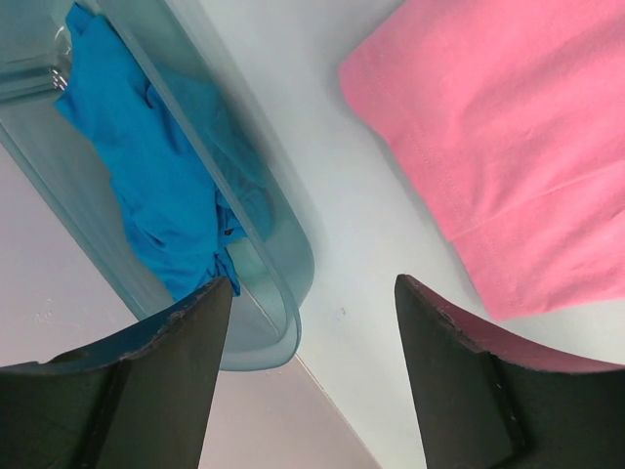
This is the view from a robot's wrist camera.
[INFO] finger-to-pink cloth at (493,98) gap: 13.5 centimetres.
